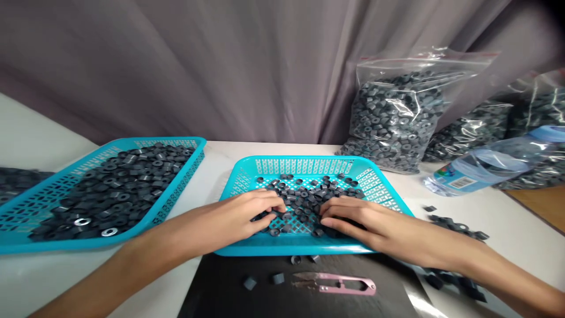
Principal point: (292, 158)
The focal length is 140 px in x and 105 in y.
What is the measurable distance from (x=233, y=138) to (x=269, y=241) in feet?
1.189

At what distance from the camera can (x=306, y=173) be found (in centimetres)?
32.4

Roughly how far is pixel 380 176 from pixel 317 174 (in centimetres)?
12.4

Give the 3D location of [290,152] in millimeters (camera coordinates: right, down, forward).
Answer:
(-6, -26, 424)

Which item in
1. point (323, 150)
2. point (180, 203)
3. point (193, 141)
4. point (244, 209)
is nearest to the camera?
point (244, 209)

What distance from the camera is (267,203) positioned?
0.183m

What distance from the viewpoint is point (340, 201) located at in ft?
0.667

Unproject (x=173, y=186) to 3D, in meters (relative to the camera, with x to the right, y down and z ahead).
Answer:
(-0.194, 0.058, 0.229)

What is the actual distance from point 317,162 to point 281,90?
0.213m

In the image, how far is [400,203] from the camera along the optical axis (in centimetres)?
21.9

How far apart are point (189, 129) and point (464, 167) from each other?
2.101ft

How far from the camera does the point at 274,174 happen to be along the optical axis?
0.321 meters

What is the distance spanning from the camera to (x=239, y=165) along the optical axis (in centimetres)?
27.1

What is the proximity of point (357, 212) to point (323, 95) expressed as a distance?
0.296 m

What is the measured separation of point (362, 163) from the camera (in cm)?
30.0

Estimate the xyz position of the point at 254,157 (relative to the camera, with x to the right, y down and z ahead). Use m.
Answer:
(-0.079, -0.005, 0.292)

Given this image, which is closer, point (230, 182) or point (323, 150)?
point (230, 182)

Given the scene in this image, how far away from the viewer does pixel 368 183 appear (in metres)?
0.285

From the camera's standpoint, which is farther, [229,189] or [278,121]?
[278,121]

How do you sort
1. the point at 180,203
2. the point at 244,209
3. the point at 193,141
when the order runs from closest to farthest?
the point at 244,209 → the point at 180,203 → the point at 193,141

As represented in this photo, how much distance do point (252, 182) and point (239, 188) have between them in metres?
0.052

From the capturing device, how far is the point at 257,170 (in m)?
0.315
